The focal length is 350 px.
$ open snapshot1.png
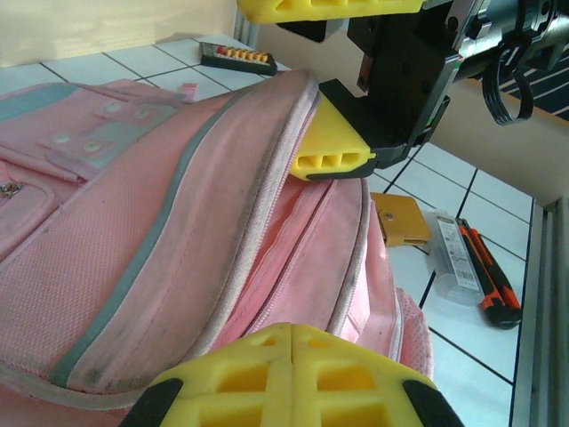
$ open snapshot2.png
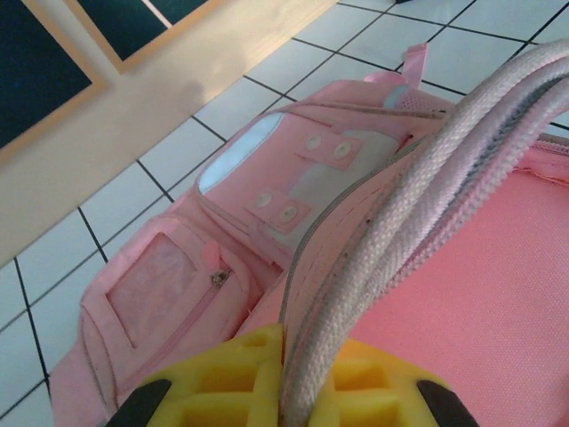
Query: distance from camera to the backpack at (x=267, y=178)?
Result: 0.286 m.
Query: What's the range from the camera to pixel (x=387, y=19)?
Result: 0.490 m.
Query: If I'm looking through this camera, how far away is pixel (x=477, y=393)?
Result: 0.131 m.
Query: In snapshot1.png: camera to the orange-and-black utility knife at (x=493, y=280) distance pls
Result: 0.385 m.
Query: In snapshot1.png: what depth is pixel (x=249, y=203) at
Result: 0.156 m.
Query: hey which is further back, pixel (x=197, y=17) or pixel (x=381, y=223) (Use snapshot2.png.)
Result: Pixel (x=197, y=17).
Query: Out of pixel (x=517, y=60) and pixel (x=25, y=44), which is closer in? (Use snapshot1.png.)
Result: Pixel (x=517, y=60).
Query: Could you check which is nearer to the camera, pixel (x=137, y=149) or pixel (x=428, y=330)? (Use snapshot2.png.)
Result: Pixel (x=428, y=330).
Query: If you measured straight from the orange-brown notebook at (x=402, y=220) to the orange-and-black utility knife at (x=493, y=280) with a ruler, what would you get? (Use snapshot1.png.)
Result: 0.117 m.
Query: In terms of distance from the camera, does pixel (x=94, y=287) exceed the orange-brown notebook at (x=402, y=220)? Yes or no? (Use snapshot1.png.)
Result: No.
